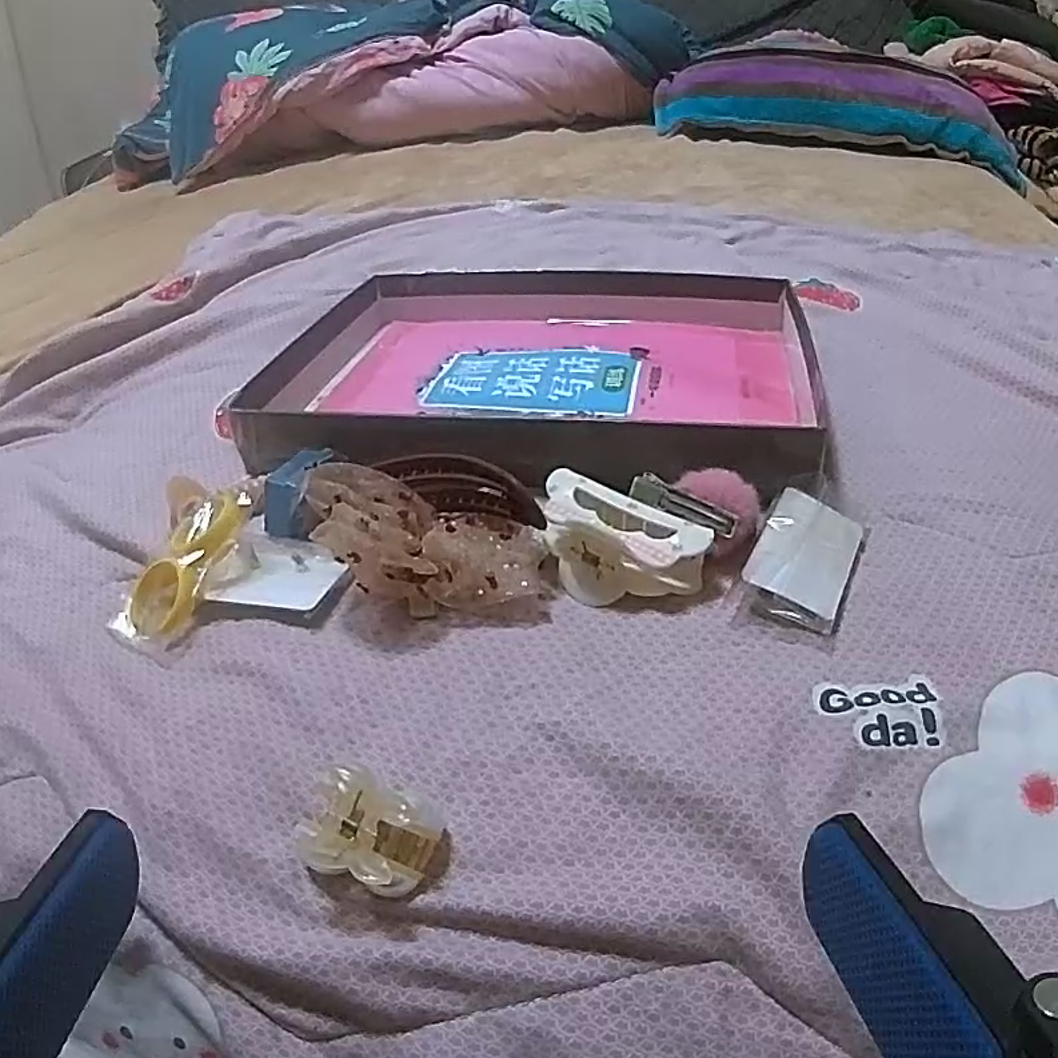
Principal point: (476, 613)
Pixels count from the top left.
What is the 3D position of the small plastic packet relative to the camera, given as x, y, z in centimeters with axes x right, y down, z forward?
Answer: (13.4, -1.7, 31.4)
